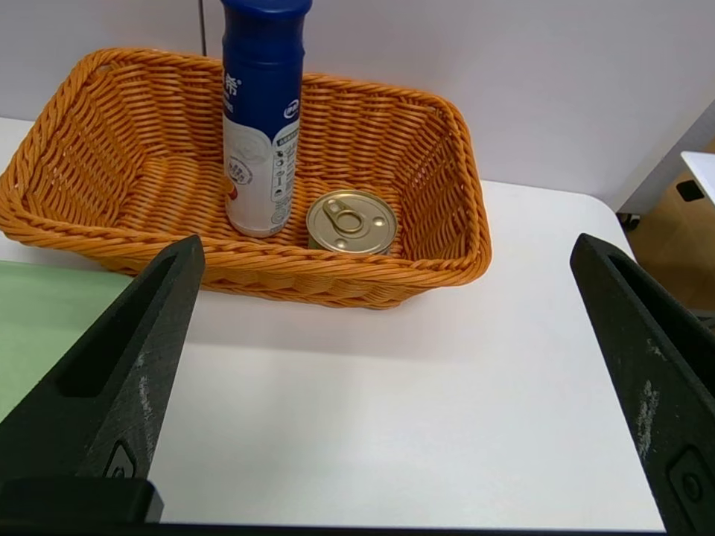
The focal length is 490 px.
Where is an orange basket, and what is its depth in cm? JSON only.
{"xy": [113, 183], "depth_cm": 37.2}
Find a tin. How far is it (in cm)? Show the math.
Pixel: (351, 218)
Edges: (307, 217), (397, 225)
Size in pixels = sqrt((397 - 307)^2 + (225 - 217)^2) = 90 px
Physical size ≈ 6.6 cm
Depth = focal length * physical size / size in pixels = 490 * 6.6 / 90 = 35.9 cm
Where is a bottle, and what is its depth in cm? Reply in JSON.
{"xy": [262, 43], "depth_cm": 25.5}
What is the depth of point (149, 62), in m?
0.374
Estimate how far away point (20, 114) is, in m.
0.435
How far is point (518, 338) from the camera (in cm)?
38.6
